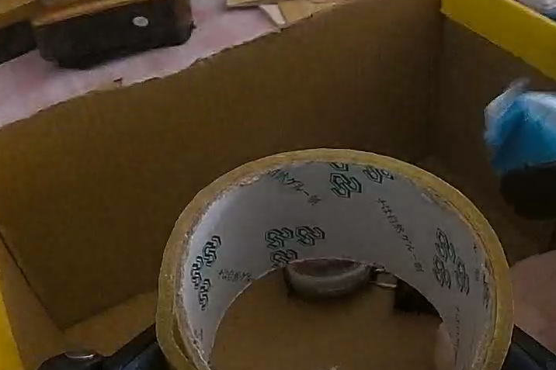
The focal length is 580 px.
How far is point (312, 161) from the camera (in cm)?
15.2
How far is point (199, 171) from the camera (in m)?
0.251
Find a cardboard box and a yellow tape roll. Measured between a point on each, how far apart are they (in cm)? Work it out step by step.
Cardboard box: at (65, 202), depth ≈ 22.1 cm
Yellow tape roll: at (320, 202), depth ≈ 16.0 cm
Offset in the image plane ≈ 10.6 cm
Depth offset = 22.1 − 16.0 = 6.1 cm
Distance = √(offset in the image plane² + depth offset²) = √(10.6² + 6.1²) = 12.2 cm
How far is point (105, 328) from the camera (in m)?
0.262
